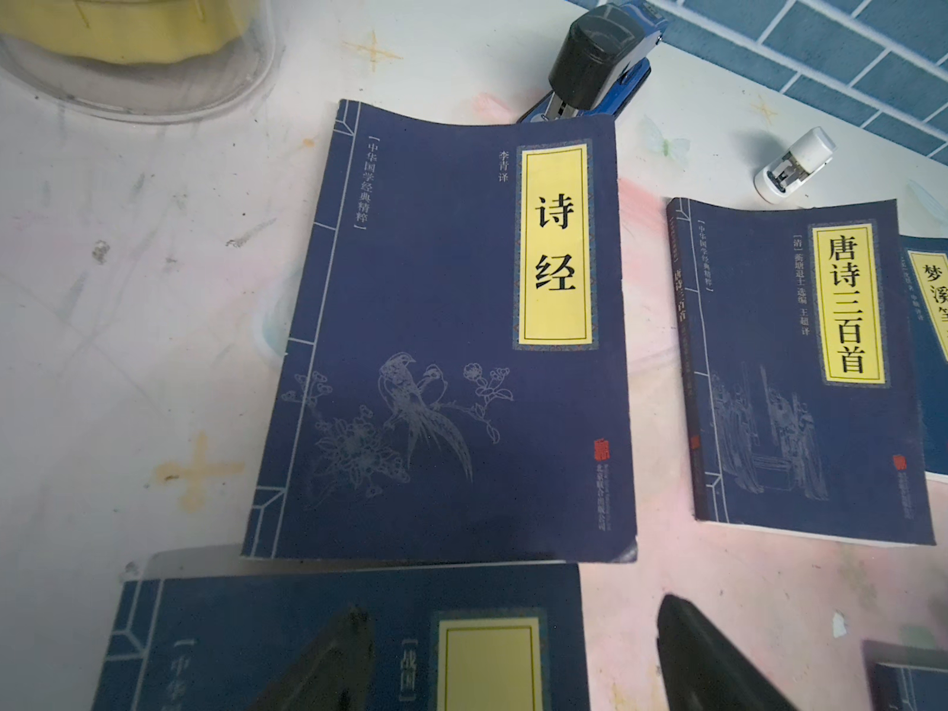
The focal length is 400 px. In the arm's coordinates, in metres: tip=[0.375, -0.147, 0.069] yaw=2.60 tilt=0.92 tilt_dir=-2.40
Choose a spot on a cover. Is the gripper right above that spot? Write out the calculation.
Cover: at (450, 433)
Where the gripper would land: (481, 595)
Offset right in the picture: about -0.010 m
Offset up in the picture: about 0.050 m
Picture right, in the arm's axes = (cos(yaw), sin(yaw)) = (cos(2.60), sin(2.60)) = (-0.857, 0.516)
Picture up, in the arm's axes = (-sin(yaw), cos(yaw)) = (-0.516, -0.857)
Move = offset right * picture right + offset up * picture up = -0.010 * (-0.857, 0.516) + 0.050 * (-0.516, -0.857) = (-0.017, -0.048) m
New position = tip + move = (0.375, -0.147) + (-0.017, -0.048) = (0.358, -0.195) m
Distance to move = sqrt((-0.017)^2 + (-0.048)^2) = 0.051 m
Lined up (within 0.02 m)? 0.051 >= 0.02, so no
